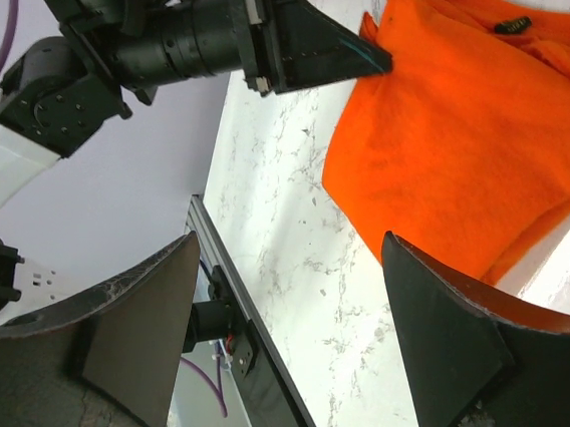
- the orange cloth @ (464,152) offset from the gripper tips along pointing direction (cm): 10.3
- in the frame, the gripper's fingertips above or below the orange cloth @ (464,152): below
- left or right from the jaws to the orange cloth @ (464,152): right
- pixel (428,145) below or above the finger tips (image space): above
